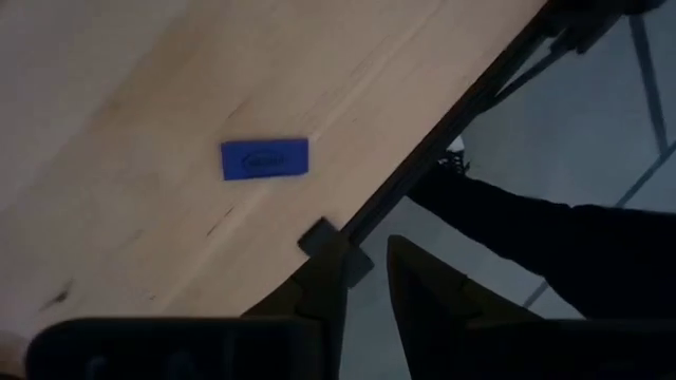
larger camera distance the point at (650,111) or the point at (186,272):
The point at (650,111)
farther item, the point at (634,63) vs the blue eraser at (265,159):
The point at (634,63)
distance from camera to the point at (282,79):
187 mm
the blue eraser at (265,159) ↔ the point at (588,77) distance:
1663 mm
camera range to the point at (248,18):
170 mm
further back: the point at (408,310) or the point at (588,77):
The point at (588,77)
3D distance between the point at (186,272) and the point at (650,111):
2155 mm
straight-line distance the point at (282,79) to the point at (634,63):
1893 mm
